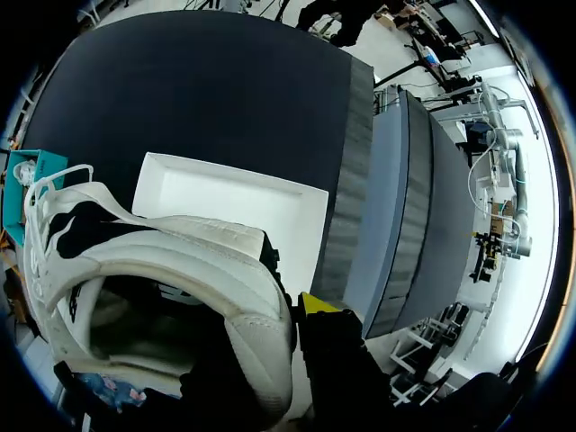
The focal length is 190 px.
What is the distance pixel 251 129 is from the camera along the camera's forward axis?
459 mm

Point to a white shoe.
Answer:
(181, 261)

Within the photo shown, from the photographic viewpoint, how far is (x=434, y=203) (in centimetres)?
79.3

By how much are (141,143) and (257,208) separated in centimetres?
37.1

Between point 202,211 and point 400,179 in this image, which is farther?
point 400,179

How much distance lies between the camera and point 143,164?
0.860 feet

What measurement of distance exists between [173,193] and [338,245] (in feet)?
1.648

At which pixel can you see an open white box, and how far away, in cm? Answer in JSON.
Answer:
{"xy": [226, 193], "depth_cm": 45.4}

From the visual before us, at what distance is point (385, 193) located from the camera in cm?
80.1

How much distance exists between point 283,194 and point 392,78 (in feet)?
5.932

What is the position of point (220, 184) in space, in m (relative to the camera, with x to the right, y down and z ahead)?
(-0.165, -0.089, 0.447)

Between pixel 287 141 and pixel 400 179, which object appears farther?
pixel 400 179

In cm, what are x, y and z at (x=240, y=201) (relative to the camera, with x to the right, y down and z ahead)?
(-11.5, -4.9, 46.8)

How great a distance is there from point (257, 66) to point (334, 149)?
36.6cm

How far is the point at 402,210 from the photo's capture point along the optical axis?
0.707 meters

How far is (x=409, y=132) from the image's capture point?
0.692 metres

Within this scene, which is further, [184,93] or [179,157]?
[184,93]

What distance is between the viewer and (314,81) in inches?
19.85

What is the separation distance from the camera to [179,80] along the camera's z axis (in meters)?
0.367
